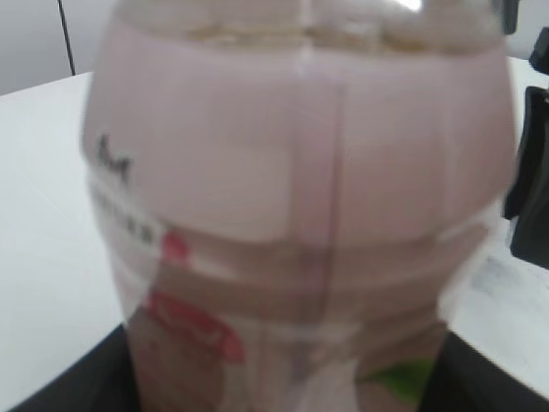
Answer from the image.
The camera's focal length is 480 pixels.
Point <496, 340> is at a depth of 20 cm.
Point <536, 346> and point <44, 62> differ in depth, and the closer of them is point <536, 346>.
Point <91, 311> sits 21 cm from the camera.
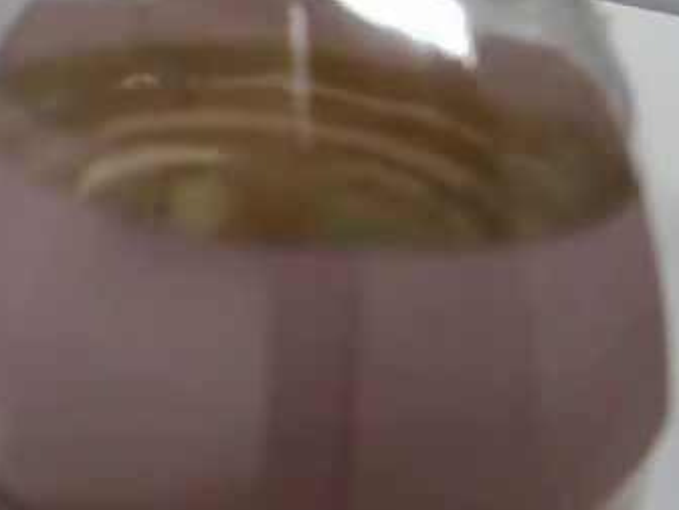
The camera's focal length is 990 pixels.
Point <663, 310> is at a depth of 31 cm.
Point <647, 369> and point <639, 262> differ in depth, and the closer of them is point <647, 369>.
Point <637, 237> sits 34 cm from the camera.
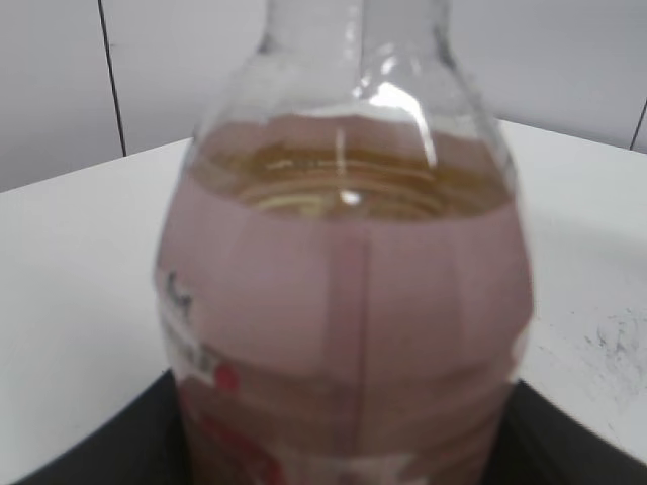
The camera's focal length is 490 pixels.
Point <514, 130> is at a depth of 55 cm.
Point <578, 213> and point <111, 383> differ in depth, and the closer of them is point <111, 383>.
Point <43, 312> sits 25 cm from the camera.
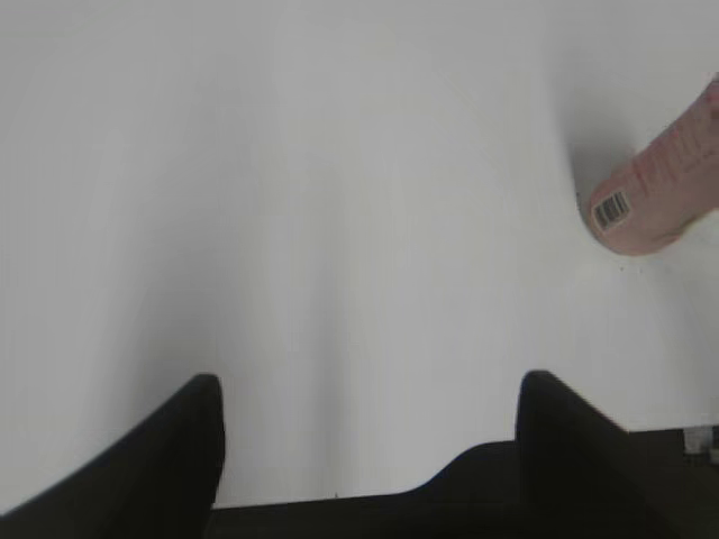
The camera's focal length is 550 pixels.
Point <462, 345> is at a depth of 31 cm.
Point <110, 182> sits 33 cm from the camera.
